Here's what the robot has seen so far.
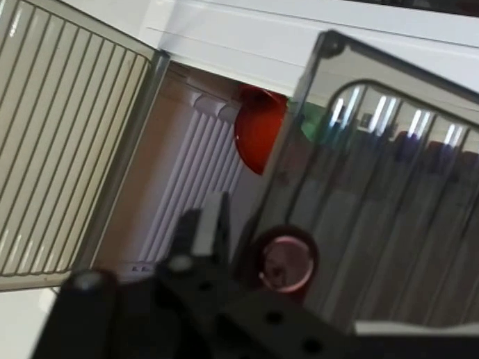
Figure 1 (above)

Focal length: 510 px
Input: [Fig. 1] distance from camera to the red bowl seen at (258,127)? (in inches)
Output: 20.9 in.
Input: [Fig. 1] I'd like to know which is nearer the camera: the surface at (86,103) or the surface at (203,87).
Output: The surface at (86,103), it seems.
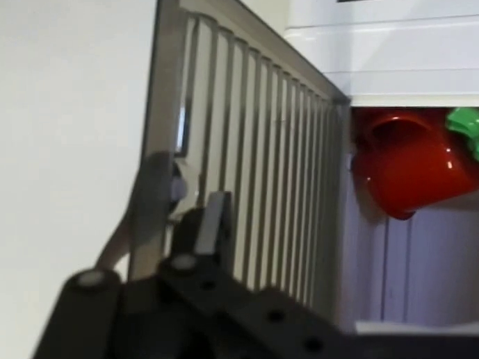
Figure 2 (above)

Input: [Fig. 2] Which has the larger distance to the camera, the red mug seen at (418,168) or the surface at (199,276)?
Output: The red mug seen at (418,168) is more distant.
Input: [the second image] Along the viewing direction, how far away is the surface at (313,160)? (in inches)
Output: The depth is 11.3 in.
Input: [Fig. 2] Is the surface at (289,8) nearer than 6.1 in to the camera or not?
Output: No.
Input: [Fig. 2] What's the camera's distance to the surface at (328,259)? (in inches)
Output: Approximately 12.7 in.
